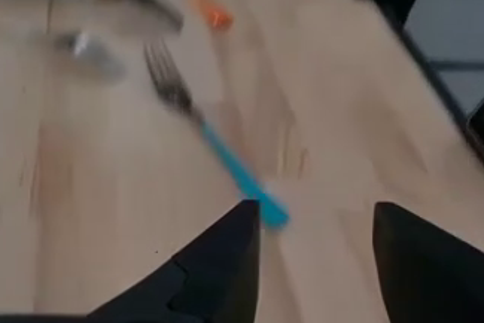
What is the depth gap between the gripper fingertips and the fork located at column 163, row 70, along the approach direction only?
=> Approx. 28.5 cm.
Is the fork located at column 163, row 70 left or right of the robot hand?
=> Left.
